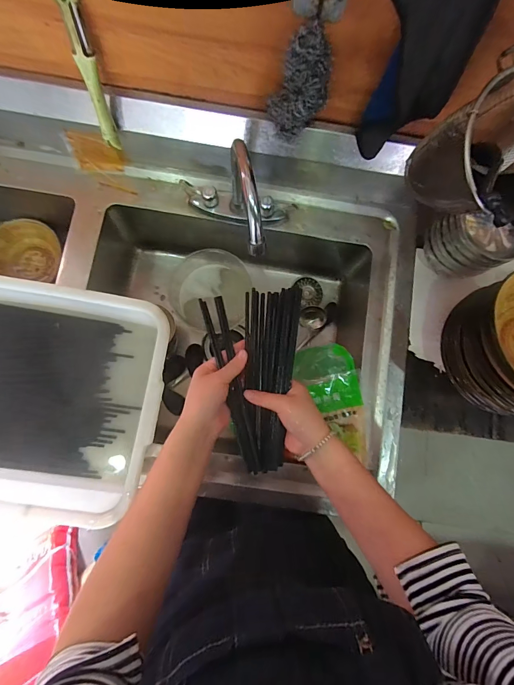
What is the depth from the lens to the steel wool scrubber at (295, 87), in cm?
44.6
